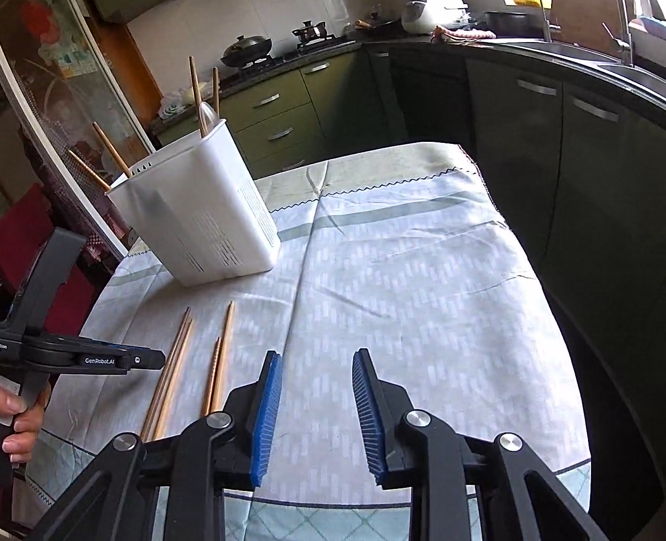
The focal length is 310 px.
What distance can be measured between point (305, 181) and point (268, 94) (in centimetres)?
132.9

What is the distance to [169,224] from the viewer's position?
0.279m

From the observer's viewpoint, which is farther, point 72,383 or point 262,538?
point 72,383

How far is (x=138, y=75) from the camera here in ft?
4.538

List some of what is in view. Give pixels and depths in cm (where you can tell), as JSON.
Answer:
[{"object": "holder", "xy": [204, 216], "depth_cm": 27.0}, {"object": "red chair", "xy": [22, 236]}, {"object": "table", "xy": [417, 281], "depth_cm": 25.9}]

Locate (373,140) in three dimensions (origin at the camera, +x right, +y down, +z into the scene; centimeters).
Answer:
(25.2, -79.7, 179.3)

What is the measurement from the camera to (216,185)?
9.72 inches

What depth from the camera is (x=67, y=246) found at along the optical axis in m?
0.160

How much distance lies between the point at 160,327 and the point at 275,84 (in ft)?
5.049

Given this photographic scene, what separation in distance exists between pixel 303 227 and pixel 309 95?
4.834 ft

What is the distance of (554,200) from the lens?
0.694 metres

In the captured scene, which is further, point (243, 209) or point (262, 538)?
point (243, 209)

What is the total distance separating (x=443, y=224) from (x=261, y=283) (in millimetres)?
196

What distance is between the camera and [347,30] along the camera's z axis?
1.703 m

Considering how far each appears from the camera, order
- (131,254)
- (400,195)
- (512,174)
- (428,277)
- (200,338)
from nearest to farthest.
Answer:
(428,277), (200,338), (400,195), (131,254), (512,174)

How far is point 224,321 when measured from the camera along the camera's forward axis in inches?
11.55

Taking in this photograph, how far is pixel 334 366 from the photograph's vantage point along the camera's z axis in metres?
0.225

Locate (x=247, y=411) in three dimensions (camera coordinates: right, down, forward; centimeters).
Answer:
(-2.5, 4.1, 8.3)
